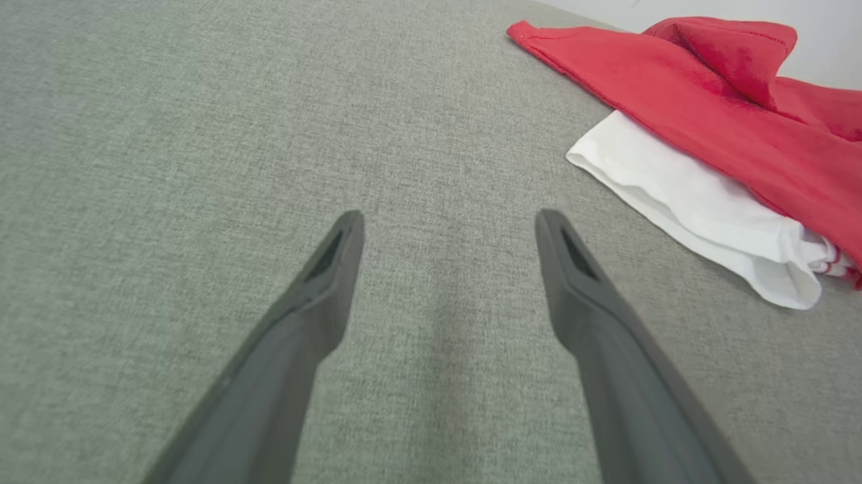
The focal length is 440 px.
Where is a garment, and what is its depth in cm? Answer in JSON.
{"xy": [702, 207], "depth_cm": 20.3}
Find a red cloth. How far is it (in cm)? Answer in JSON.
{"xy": [827, 150], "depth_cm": 25.2}
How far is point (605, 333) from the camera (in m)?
0.071
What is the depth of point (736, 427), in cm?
14.6
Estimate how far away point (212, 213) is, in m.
0.143
